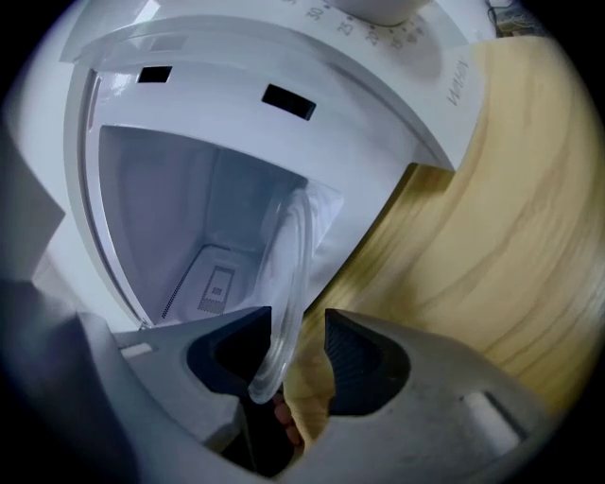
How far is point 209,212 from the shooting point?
31.3 centimetres

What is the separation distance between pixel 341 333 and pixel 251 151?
0.109 metres

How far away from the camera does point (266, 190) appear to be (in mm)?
309

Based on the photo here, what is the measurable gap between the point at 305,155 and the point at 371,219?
0.063m

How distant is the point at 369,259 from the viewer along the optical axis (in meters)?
0.110

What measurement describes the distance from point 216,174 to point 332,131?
0.980 ft

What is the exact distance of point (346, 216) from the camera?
0.295ft

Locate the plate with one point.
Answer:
(288, 255)

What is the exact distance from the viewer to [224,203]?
31.0 cm

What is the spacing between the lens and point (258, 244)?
1.285 ft

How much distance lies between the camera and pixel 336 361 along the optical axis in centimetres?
7.8

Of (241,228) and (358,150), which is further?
(241,228)

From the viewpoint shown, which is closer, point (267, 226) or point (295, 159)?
point (295, 159)

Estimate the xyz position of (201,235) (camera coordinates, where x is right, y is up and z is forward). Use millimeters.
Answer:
(-260, 11, 333)

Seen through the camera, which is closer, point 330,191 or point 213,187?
point 330,191

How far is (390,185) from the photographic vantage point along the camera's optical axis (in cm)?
8.3

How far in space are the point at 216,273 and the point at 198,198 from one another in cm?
18.6

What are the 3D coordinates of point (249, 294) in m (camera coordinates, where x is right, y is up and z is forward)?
(-0.116, -0.123, 0.302)
